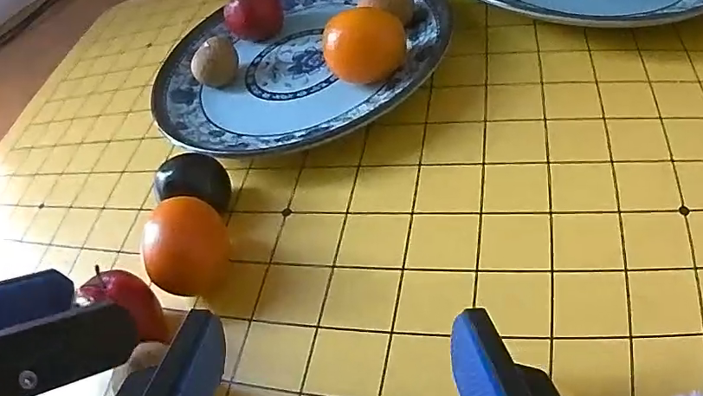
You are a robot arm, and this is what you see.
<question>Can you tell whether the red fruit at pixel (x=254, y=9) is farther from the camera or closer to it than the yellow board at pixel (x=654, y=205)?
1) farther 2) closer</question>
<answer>1</answer>
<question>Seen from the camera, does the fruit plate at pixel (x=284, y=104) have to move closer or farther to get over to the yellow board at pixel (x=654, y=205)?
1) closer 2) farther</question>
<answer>1</answer>
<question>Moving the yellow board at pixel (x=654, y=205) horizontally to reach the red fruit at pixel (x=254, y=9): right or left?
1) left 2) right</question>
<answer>1</answer>
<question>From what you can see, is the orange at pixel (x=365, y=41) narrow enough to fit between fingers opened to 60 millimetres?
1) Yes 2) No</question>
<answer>1</answer>
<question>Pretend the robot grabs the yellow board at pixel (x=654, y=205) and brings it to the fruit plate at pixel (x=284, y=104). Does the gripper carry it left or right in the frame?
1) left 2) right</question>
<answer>1</answer>
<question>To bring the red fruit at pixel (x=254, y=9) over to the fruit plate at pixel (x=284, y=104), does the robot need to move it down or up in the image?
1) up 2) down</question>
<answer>2</answer>
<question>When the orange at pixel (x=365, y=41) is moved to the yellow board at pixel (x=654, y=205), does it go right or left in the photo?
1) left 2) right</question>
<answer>2</answer>
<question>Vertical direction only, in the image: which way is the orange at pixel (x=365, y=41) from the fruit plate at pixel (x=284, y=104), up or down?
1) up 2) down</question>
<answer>1</answer>
